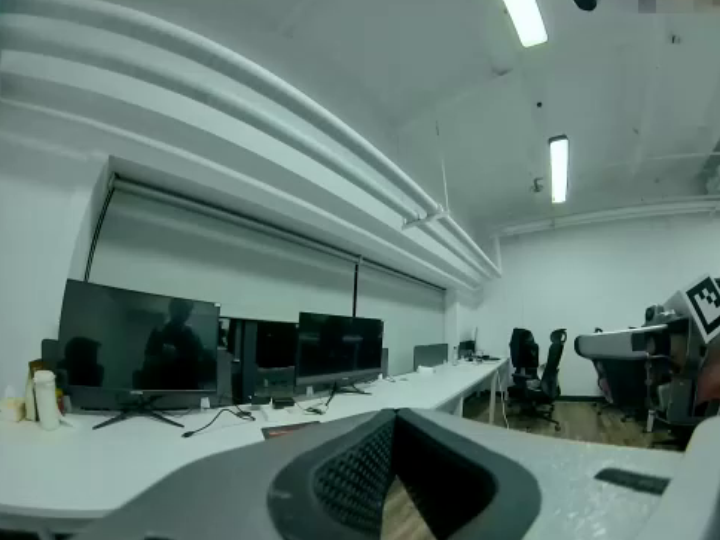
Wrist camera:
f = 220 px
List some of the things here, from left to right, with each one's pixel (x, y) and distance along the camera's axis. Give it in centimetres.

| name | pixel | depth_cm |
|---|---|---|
| black computer monitor | [330, 348] | 117.0 |
| black office chair | [536, 397] | 221.4 |

